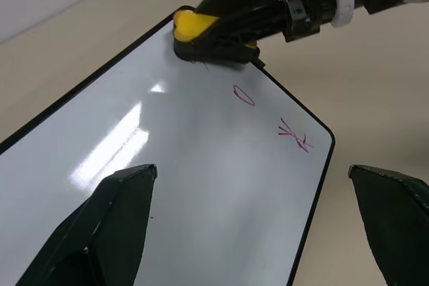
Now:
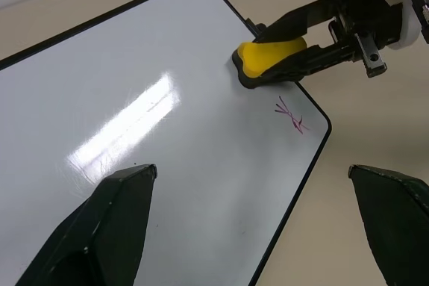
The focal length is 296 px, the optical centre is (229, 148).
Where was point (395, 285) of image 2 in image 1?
on the gripper
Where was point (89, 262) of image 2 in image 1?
on the gripper
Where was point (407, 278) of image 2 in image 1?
on the gripper
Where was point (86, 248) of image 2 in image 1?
on the gripper
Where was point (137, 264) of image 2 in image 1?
on the gripper
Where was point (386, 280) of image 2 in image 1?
on the gripper
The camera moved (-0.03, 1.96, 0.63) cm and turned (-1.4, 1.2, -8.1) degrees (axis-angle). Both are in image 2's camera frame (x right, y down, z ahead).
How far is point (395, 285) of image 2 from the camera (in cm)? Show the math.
Same point in image 1: it moves with the camera, so can't triangulate
Estimated depth ~ 7.7 cm
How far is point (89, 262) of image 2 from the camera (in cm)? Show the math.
Same point in image 1: it moves with the camera, so can't triangulate
Estimated depth ~ 5.9 cm
